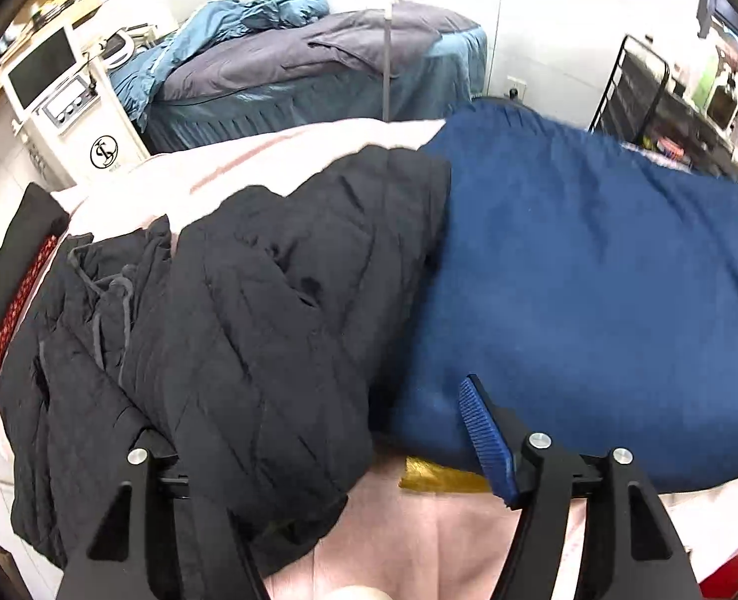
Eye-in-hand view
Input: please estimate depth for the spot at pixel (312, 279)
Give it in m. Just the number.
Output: 0.104
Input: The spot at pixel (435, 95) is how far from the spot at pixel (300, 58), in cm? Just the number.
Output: 36.4
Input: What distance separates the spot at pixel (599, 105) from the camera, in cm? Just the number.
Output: 73.4
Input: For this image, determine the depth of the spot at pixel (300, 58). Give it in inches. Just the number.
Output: 23.1
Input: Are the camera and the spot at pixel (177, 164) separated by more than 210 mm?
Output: yes
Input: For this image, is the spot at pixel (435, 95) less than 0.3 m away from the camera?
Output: no
